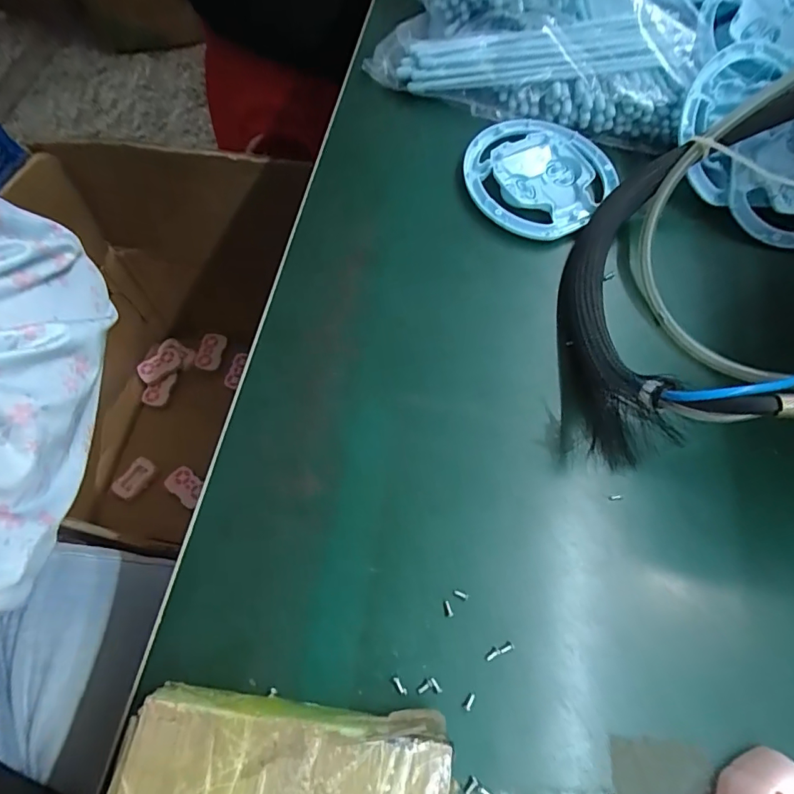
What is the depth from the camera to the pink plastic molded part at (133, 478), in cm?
92.1
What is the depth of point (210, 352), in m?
1.04
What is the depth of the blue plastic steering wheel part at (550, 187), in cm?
33.4
